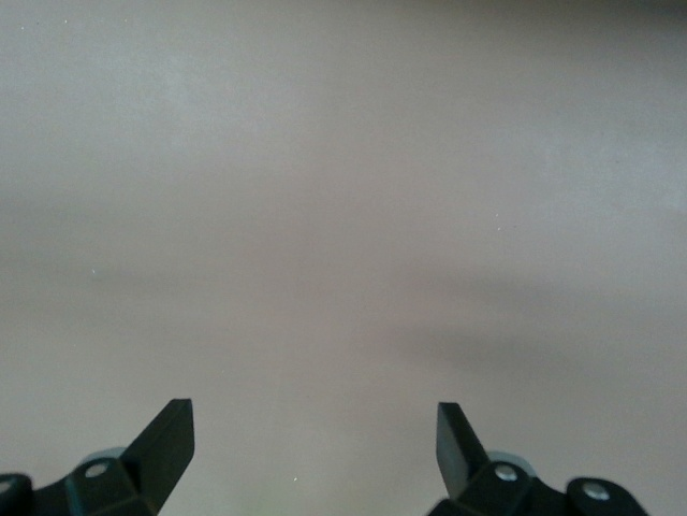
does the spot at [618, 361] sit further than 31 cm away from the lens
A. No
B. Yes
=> B
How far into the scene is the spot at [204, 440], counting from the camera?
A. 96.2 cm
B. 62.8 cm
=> B
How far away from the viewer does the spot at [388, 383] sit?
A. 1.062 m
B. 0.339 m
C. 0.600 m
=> C
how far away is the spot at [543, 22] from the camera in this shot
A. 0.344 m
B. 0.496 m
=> B
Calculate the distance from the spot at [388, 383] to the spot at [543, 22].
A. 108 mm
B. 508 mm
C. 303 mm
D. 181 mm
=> B
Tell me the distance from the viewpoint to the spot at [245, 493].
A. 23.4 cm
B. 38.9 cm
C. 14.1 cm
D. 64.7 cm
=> D
